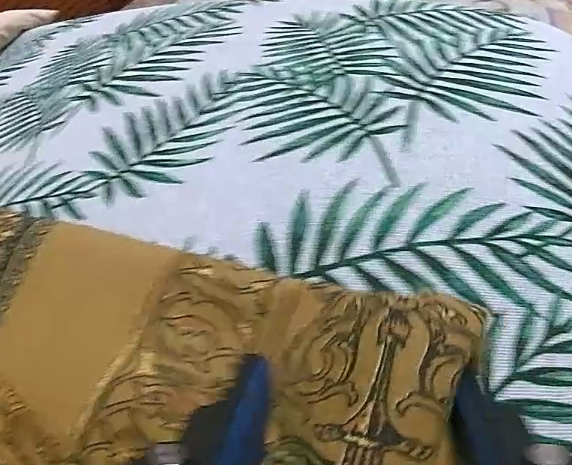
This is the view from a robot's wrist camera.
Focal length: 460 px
Tell me the distance from the camera to the surface at [458, 397].
[a] 6 inches
[b] 4 inches
[b] 4 inches
what is the distance from camera to the surface at [304, 184] minus the distance to the surface at [98, 263]
[a] 1 inch
[b] 2 inches
[a] 1 inch
What is the true 3D distance from the surface at [290, 71] to the leaf-print bedspread at [285, 160]?
[a] 6 inches
[b] 3 inches
[b] 3 inches
The leaf-print bedspread at [285, 160] is how far from the camera?
[a] 4 inches
[b] 7 inches
[b] 7 inches
Say which is nearer to the lens: the surface at [343, 246] or the surface at [185, 67].
[a] the surface at [343, 246]
[b] the surface at [185, 67]
[a] the surface at [343, 246]
Looking from the camera, how much further away is the surface at [290, 71] than the surface at [300, 225]?
[a] 2 inches
[b] 3 inches
[b] 3 inches
How far are the surface at [304, 184] and the surface at [185, 67] from each other?
[a] 7 inches
[b] 5 inches
[c] 4 inches
[b] 5 inches
